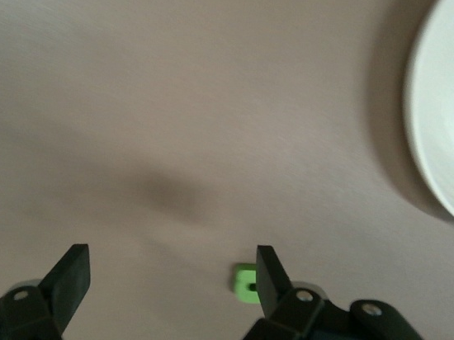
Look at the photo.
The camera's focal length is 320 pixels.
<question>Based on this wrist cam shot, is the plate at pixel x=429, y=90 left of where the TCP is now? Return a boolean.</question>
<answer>false</answer>
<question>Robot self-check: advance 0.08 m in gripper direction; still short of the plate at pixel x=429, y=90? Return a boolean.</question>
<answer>false</answer>
